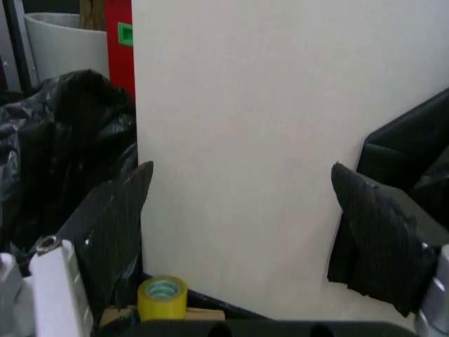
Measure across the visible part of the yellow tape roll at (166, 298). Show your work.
Real span ≈ 11.6 cm
Endpoints: (137, 298), (186, 298)
Span in the image = 186 - 137 = 49 px
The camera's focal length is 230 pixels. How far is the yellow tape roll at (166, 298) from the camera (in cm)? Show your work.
Depth = focal length * real span / span in the image = 230 * 11.6 / 49 = 54.4 cm
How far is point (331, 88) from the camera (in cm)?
39.6
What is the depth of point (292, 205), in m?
0.48
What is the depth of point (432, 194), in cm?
36.3
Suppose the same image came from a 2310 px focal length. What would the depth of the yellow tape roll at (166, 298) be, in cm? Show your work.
Depth = focal length * real span / span in the image = 2310 * 11.6 / 49 = 546.9 cm
